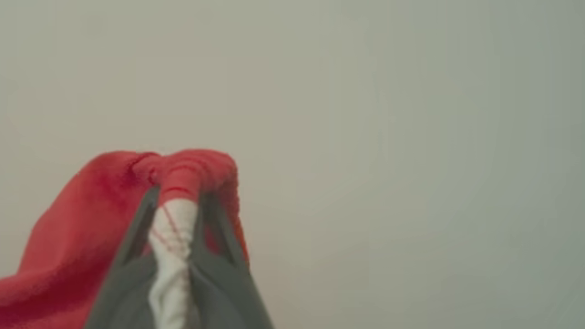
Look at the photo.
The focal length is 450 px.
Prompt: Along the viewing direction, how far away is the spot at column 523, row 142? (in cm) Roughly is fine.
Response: The camera is separated from the spot at column 523, row 142 by 27 centimeters.

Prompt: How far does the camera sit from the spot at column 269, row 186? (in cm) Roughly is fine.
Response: The spot at column 269, row 186 appears at a camera distance of 30 centimeters.

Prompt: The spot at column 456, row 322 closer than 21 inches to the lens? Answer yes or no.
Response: Yes.

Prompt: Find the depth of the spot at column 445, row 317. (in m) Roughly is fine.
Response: From the viewpoint of this photo, the spot at column 445, row 317 is 0.28 meters away.

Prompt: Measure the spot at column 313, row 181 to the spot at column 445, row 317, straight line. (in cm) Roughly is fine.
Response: The spot at column 313, row 181 and the spot at column 445, row 317 are 11 centimeters apart.

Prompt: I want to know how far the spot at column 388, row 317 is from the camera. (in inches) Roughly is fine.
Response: Looking through the camera, the spot at column 388, row 317 is about 11 inches away.

